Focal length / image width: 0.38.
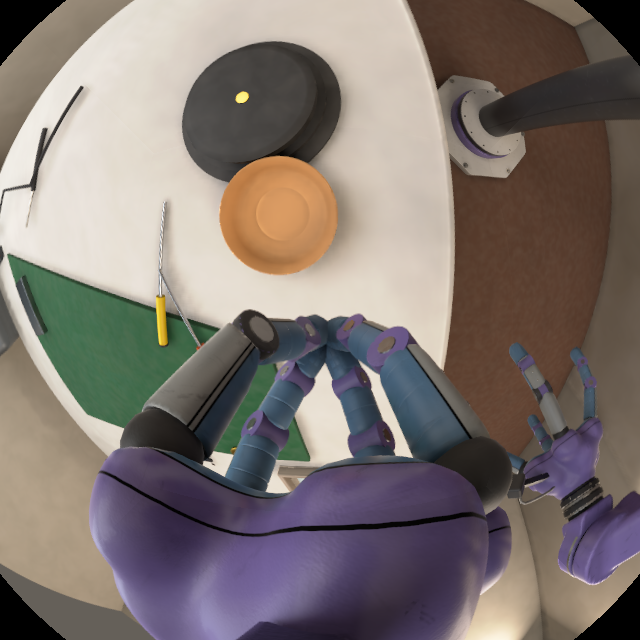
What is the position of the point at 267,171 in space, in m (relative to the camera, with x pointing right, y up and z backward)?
(-0.081, 0.230, -0.328)

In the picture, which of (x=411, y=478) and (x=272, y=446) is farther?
(x=272, y=446)

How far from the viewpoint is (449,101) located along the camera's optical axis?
65.6cm

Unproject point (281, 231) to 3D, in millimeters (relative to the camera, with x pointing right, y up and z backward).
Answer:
(-64, 147, -389)

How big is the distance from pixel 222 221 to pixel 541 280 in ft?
5.309

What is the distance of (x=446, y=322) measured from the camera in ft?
1.473

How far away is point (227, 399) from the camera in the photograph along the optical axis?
0.217 feet

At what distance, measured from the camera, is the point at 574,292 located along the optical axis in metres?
1.011

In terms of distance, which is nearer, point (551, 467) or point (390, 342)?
point (390, 342)

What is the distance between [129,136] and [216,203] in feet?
0.950

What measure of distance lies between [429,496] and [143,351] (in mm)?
731

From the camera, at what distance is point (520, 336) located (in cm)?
122.1

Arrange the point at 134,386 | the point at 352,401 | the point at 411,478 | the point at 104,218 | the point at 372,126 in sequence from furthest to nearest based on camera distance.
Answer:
the point at 134,386, the point at 104,218, the point at 372,126, the point at 352,401, the point at 411,478

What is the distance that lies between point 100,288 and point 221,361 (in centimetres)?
72.3

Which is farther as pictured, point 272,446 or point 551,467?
point 551,467

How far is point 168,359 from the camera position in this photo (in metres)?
0.552

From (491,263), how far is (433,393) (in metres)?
1.336

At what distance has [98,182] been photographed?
347 mm

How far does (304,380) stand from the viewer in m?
0.155

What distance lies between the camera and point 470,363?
135.5 cm

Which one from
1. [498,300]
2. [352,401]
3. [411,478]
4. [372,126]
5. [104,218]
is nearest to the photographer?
[411,478]

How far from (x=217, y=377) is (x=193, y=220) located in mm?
437

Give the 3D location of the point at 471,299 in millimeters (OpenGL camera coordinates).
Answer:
(816, 110, -1152)
